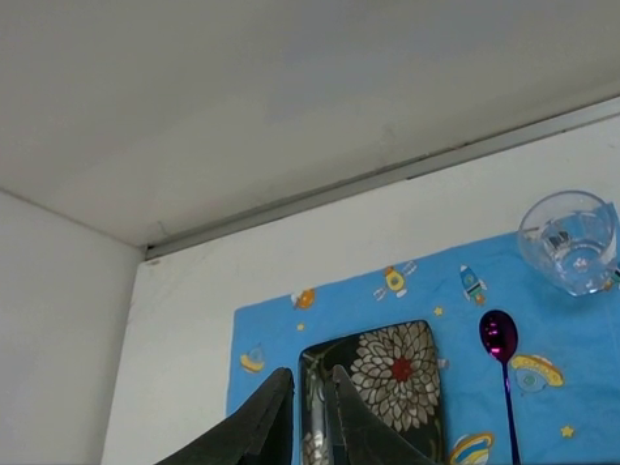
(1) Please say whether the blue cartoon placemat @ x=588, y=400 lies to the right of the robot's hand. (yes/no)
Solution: yes
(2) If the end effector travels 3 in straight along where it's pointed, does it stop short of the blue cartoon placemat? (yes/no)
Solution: yes
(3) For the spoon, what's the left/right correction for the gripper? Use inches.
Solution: I'd say 7.5 in to the right.
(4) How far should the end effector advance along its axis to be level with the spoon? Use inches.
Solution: Looks like 10.0 in.
